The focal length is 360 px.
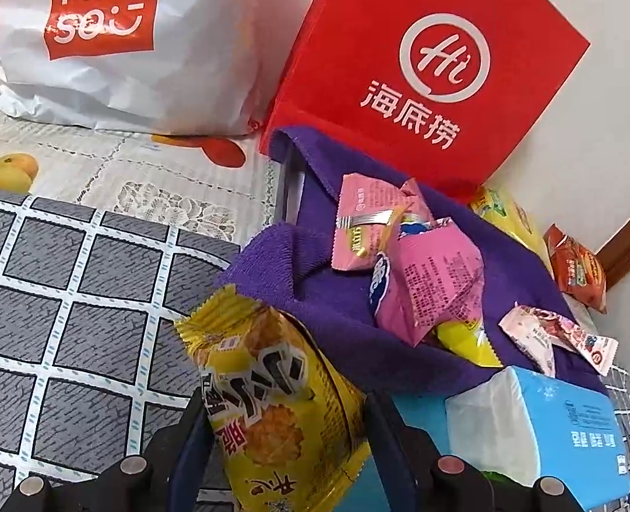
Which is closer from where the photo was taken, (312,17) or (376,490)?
(376,490)

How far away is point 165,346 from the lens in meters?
0.14

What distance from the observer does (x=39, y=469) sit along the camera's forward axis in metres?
0.08

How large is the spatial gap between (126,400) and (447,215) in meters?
0.33

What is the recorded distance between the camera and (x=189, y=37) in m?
0.21

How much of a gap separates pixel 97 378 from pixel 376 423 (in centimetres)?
10.8

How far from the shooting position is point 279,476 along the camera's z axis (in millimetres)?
84

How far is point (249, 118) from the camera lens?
0.32m

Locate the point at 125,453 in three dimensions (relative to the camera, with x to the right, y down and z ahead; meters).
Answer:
(-0.071, 0.072, 0.105)

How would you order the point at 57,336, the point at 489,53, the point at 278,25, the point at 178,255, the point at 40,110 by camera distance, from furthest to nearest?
1. the point at 278,25
2. the point at 489,53
3. the point at 40,110
4. the point at 178,255
5. the point at 57,336

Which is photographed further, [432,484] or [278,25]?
[278,25]

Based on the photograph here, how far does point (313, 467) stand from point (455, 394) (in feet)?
0.43

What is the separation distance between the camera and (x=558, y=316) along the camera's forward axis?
0.968 feet

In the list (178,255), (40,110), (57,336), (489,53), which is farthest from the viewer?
(489,53)

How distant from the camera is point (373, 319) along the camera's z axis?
0.21 m

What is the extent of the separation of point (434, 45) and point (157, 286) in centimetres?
28.0

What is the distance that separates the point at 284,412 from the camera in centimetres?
8.5

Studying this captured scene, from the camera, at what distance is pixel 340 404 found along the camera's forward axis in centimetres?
9.5

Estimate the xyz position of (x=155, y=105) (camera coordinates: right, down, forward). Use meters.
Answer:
(-0.120, -0.122, 0.244)

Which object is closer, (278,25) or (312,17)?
(312,17)

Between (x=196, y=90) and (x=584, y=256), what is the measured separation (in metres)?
0.64

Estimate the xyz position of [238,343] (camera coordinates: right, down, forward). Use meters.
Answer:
(-0.019, 0.022, 0.086)
